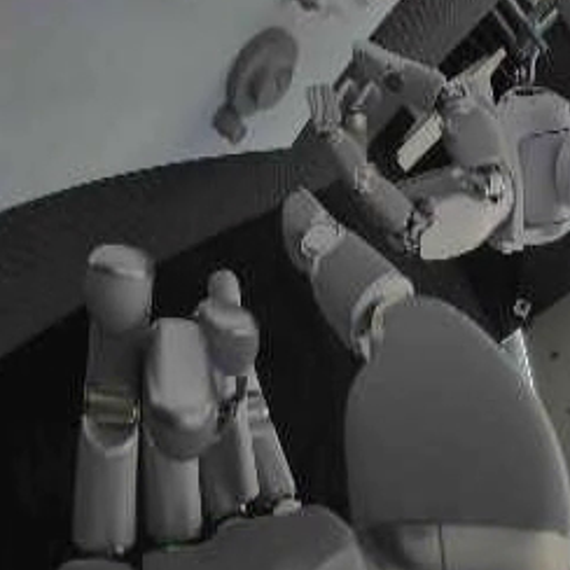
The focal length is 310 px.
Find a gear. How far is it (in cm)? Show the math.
Location: (260, 75)
Edges: (229, 138), (283, 31)
Span in the image = sqrt((283 - 229)^2 + (138 - 31)^2) = 120 px
Real span: about 7.3 cm
Depth = focal length * real span / span in the image = 310 * 7.3 / 120 = 18.9 cm
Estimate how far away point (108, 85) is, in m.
0.119
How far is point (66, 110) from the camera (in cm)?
10.8
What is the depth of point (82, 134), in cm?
12.7
